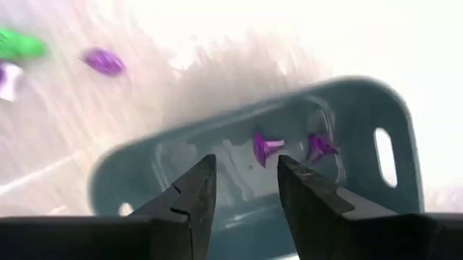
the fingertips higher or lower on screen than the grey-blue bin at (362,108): lower
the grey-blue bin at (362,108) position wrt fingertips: right by 0.061 m, then up by 0.021 m, then forward by 0.028 m
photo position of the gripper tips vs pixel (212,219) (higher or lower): higher
